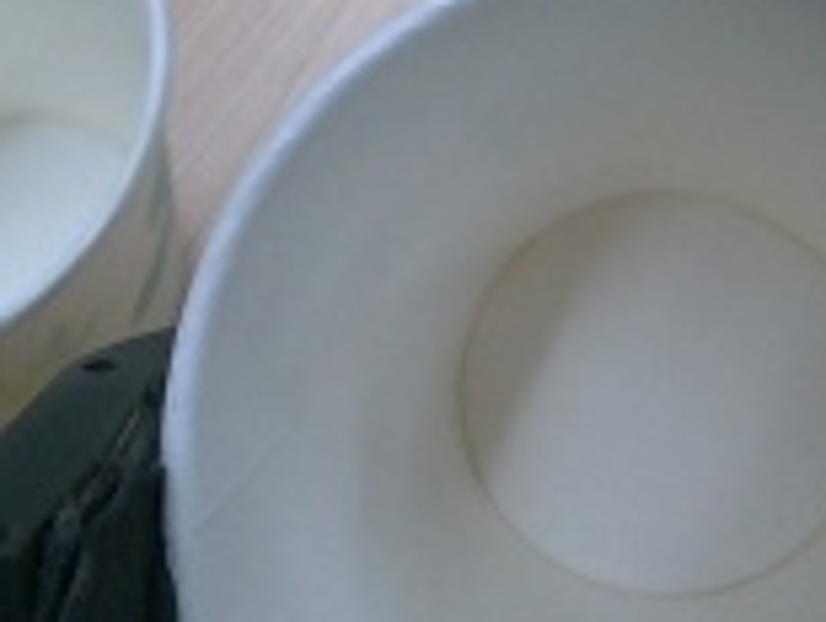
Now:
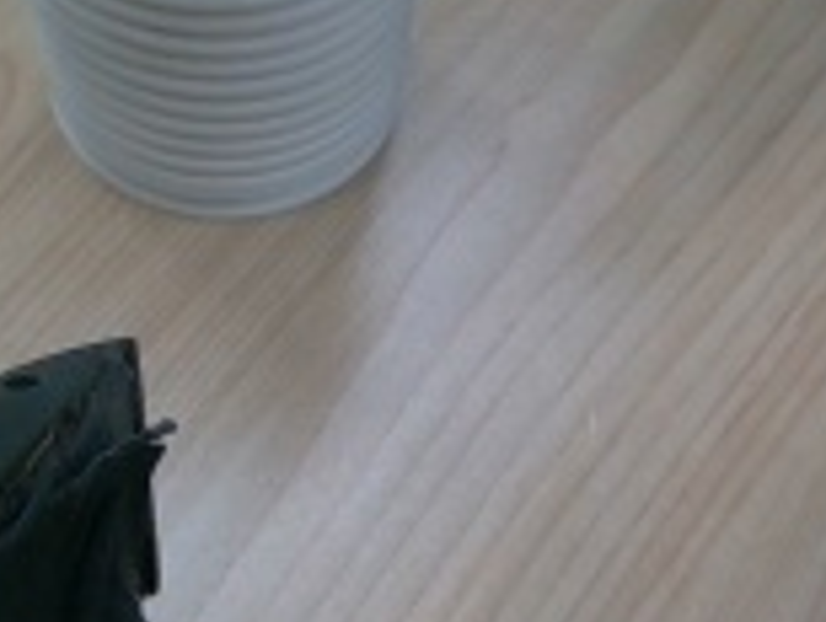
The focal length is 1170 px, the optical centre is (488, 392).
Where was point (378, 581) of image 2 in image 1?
out of view
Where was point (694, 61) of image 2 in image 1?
out of view
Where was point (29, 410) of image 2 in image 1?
on the gripper
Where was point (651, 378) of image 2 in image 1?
out of view
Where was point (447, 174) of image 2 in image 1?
out of view
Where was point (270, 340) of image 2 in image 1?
out of view
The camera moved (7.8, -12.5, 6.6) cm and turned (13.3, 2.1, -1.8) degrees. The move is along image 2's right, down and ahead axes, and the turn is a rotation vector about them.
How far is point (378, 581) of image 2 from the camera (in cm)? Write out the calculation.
Match in image 1: out of view, so can't triangulate
Depth by eye ≈ 20.6 cm
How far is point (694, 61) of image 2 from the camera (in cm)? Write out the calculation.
Match in image 1: out of view, so can't triangulate
Depth by eye ≈ 26.8 cm
